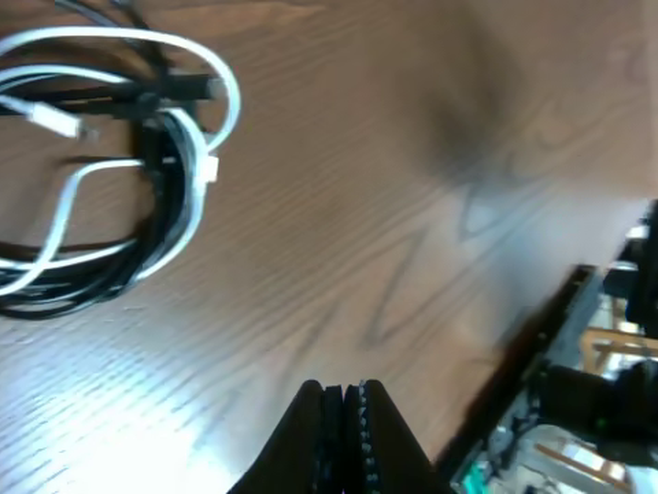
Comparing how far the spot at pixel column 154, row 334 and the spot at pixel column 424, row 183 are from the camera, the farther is the spot at pixel column 424, row 183.
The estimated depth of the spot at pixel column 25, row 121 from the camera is 19.6 cm.
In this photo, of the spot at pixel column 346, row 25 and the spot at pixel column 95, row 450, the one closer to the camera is the spot at pixel column 95, row 450.
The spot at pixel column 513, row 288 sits 47.1 cm from the camera.
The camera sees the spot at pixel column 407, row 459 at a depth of 6.1 cm.
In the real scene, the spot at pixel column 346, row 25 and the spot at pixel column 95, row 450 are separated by 29.5 cm, point to point.
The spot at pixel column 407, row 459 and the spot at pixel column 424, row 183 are 32.4 cm apart.
